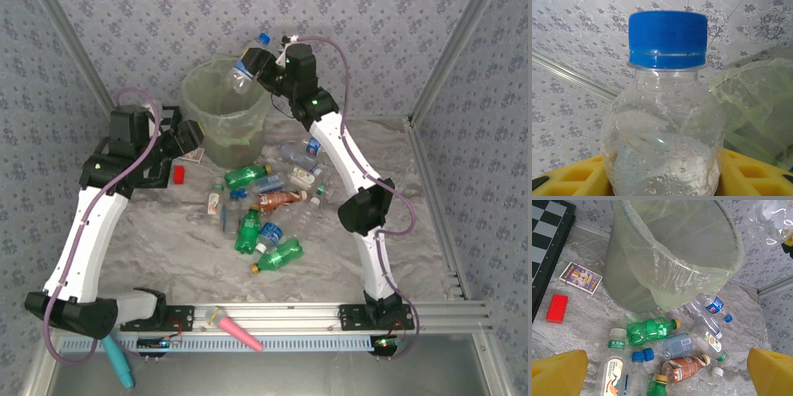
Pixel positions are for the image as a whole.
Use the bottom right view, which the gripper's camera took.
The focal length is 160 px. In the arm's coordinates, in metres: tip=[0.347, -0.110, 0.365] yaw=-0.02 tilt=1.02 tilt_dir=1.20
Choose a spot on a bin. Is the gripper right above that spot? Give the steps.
Bin: at (695, 269)
Spot straight below the gripper: (592, 375)
Error right in the image ≈ 0.076 m
Error up in the image ≈ 0.130 m
Image right, in the arm's axes = (cos(yaw), sin(yaw)) = (cos(-0.02), sin(-0.02)) = (1.000, -0.020)
Image up, in the arm's axes = (-sin(yaw), cos(yaw)) = (0.020, 1.000)
Move = error right × image right + error up × image up = 0.076 × (1.000, -0.020) + 0.130 × (0.020, 1.000) = (0.079, 0.128) m
Target = tip + move = (0.347, -0.110) + (0.079, 0.128) = (0.426, 0.018) m
Distance to move = √(0.079² + 0.128²) = 0.150 m
Lined up (within 0.02 m)? 0.150 ≥ 0.02, so no
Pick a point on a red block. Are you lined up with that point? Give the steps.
Red block: at (557, 308)
Spot straight below the gripper: (592, 375)
Error right in the image ≈ -0.106 m
Error up in the image ≈ 0.131 m
Image right, in the arm's axes = (cos(yaw), sin(yaw)) = (cos(-0.02), sin(-0.02)) = (1.000, -0.020)
Image up, in the arm's axes = (-sin(yaw), cos(yaw)) = (0.020, 1.000)
Move = error right × image right + error up × image up = -0.106 × (1.000, -0.020) + 0.131 × (0.020, 1.000) = (-0.103, 0.133) m
Target = tip + move = (0.347, -0.110) + (-0.103, 0.133) = (0.244, 0.023) m
Distance to move = √((-0.103)² + 0.133²) = 0.168 m
Lined up (within 0.02 m)? 0.168 ≥ 0.02, so no
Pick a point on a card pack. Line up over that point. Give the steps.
Card pack: at (580, 277)
Spot straight below the gripper: (592, 375)
Error right in the image ≈ -0.079 m
Error up in the image ≈ 0.228 m
Image right, in the arm's axes = (cos(yaw), sin(yaw)) = (cos(-0.02), sin(-0.02)) = (1.000, -0.020)
Image up, in the arm's axes = (-sin(yaw), cos(yaw)) = (0.020, 1.000)
Move = error right × image right + error up × image up = -0.079 × (1.000, -0.020) + 0.228 × (0.020, 1.000) = (-0.074, 0.230) m
Target = tip + move = (0.347, -0.110) + (-0.074, 0.230) = (0.273, 0.120) m
Distance to move = √((-0.074)² + 0.230²) = 0.242 m
Already lined up (within 0.02 m)? 0.242 ≥ 0.02, so no
